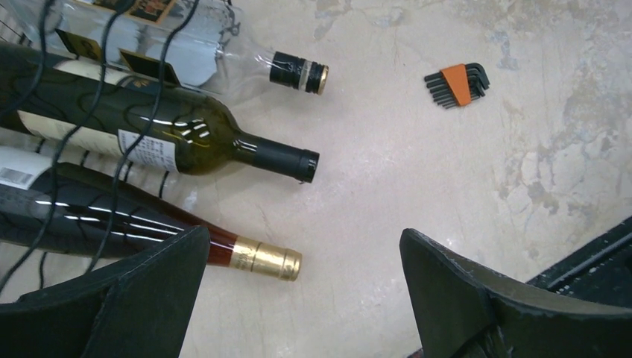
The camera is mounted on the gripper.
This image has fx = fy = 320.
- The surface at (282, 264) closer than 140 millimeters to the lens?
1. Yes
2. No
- 2. No
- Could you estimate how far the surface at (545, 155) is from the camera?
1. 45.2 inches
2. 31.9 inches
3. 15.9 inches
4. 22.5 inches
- 3. 15.9 inches
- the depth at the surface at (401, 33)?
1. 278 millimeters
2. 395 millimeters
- 2. 395 millimeters
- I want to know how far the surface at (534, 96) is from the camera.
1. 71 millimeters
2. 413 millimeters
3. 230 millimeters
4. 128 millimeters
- 2. 413 millimeters
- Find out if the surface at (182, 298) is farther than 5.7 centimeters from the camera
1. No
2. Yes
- 2. Yes
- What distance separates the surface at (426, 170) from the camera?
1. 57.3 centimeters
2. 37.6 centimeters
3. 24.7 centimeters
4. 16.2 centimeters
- 2. 37.6 centimeters
